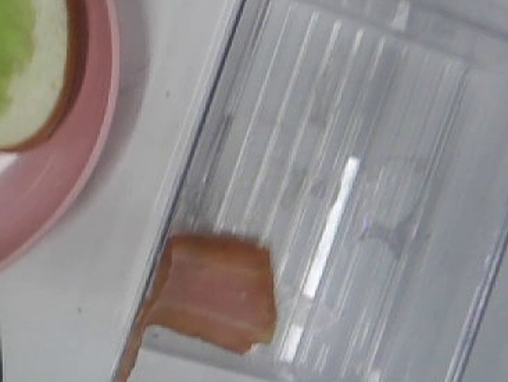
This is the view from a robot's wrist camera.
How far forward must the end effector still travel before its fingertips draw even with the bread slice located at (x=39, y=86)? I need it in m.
The bread slice located at (x=39, y=86): 0.159 m.
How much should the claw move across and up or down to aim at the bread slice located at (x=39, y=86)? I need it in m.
Translate 0.084 m left and 0.004 m up.
